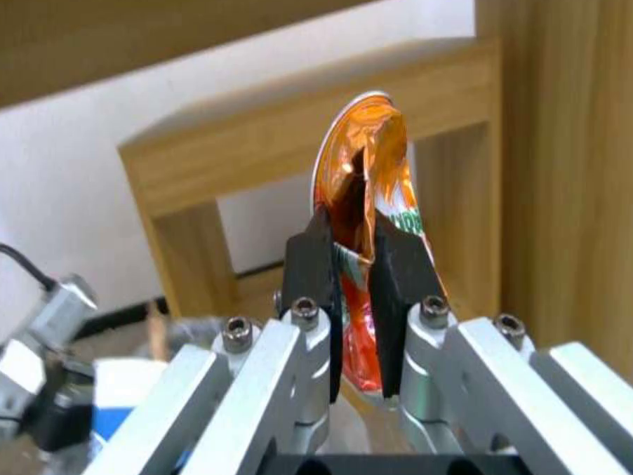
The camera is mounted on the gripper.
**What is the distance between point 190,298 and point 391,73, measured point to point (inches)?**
17 in

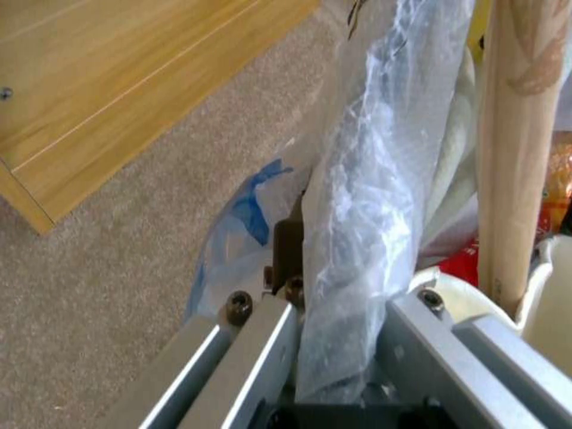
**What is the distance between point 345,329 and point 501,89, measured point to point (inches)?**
3 in

